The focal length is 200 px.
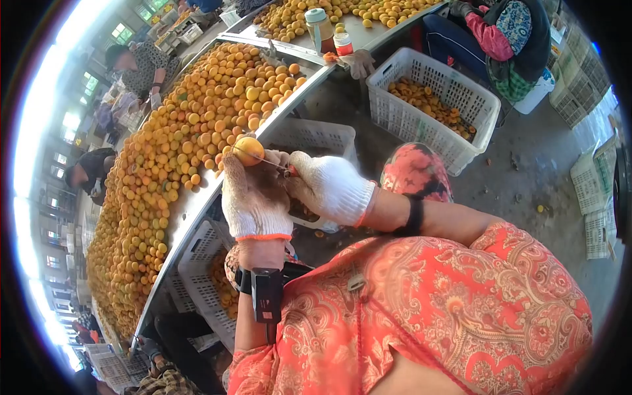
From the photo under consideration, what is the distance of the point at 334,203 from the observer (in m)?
0.241

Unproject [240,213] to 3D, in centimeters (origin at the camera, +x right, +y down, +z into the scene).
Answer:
(-9.3, 2.2, 21.4)

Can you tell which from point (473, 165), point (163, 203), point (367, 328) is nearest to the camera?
point (367, 328)

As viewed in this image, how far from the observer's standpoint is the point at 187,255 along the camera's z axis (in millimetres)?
746

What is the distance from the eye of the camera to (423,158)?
35.1cm

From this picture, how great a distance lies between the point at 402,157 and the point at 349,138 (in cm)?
30.7

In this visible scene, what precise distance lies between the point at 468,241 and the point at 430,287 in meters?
0.123

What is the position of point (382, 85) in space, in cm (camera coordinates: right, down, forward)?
(26.8, -49.0, 78.1)

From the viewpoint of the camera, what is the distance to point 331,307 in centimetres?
20.4

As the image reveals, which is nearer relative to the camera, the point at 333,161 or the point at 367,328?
the point at 367,328

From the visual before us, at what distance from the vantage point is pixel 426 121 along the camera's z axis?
2.105ft

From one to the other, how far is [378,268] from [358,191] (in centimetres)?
9.8

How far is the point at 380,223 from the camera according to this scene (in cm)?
24.3

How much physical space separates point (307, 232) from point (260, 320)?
68.3cm

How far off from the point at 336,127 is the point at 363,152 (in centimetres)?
33.6

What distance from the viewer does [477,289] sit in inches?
4.94

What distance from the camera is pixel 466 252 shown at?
16.8cm

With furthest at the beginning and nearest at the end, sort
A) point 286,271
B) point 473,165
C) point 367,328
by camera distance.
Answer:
point 473,165 → point 286,271 → point 367,328

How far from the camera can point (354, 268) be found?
10.29 inches

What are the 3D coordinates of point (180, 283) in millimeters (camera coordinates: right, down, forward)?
(-763, 480, 804)

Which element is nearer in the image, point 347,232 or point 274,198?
point 274,198

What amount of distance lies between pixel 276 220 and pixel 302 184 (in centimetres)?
5.4
